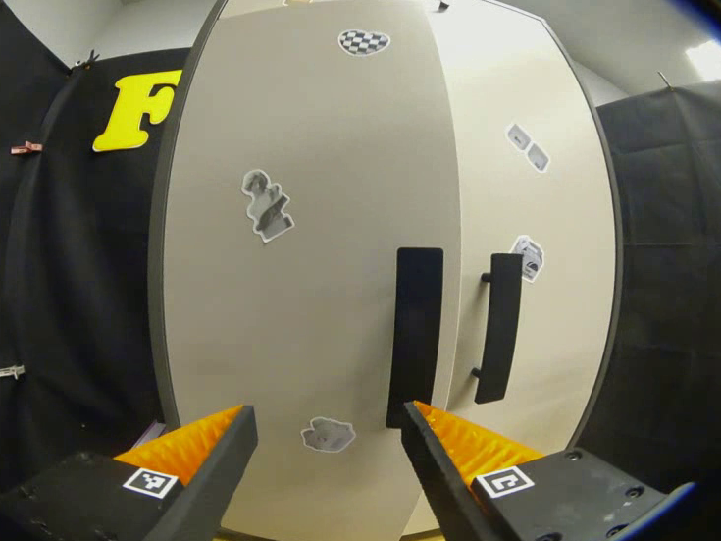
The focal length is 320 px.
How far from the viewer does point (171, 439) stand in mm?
93

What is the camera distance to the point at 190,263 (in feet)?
0.812

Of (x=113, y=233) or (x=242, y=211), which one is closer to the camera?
(x=242, y=211)

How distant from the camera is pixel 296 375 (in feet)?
0.824

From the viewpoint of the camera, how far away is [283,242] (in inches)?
9.77

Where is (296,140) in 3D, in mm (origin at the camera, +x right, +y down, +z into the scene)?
(-53, -128, 247)

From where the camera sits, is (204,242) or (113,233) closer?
(204,242)

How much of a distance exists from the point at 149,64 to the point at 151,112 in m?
0.259

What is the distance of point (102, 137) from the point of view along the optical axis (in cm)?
60.8

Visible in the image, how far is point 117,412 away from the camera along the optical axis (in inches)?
25.05

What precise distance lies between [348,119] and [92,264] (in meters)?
0.821

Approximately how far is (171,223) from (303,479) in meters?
0.320

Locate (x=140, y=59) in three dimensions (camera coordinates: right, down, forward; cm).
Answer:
(-72.4, -82.2, 62.6)

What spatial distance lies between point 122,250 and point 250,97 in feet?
2.260

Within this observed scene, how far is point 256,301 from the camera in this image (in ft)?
0.817

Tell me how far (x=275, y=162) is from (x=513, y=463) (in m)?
0.279

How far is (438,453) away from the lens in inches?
3.92

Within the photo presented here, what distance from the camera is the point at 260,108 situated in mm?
246

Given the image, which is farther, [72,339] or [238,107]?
[72,339]

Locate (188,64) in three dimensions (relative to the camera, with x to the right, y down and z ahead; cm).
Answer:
(-19.5, -27.7, 25.1)

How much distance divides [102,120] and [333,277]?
3.212 feet
